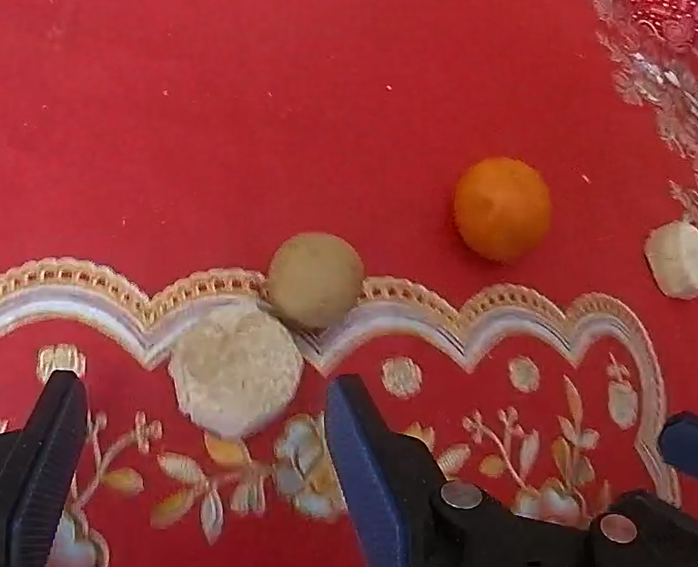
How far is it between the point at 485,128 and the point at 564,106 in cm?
6.0

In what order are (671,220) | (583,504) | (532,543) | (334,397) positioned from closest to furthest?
(532,543) < (334,397) < (583,504) < (671,220)

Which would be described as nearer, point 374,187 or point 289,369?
point 289,369

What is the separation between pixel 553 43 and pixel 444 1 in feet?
0.215

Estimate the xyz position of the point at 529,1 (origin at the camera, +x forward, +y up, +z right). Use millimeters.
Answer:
(272, 150, 108)

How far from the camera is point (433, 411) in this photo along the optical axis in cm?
15.4

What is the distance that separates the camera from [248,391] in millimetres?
122

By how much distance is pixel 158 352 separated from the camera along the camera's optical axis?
0.434ft

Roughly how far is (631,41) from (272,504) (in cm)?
33.8

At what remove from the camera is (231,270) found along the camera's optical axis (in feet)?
0.487

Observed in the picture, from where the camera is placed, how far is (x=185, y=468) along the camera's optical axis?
12.4 centimetres

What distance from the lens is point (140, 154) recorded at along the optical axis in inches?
6.00

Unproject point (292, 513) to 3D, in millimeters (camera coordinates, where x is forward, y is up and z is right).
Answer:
(129, -56, -11)

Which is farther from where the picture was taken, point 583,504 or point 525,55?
point 525,55

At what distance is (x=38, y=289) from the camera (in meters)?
0.126

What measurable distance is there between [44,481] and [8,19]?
165 mm

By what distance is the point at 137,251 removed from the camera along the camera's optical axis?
0.141 metres
